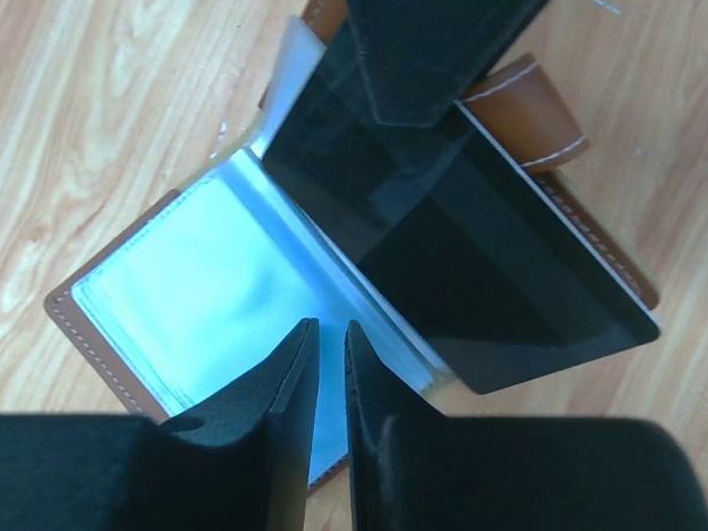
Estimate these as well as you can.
The camera is separated from pixel (x=687, y=213) by 0.167 m.
The range from the camera to pixel (x=106, y=395) is 0.166 m.
Relative to the camera, pixel (x=67, y=208) sits at a depth of 0.164 m.
A straight line from pixel (x=308, y=307) to pixel (x=485, y=68) would be 0.095 m long.
In camera coordinates, pixel (x=308, y=307) has a depth of 0.158 m.
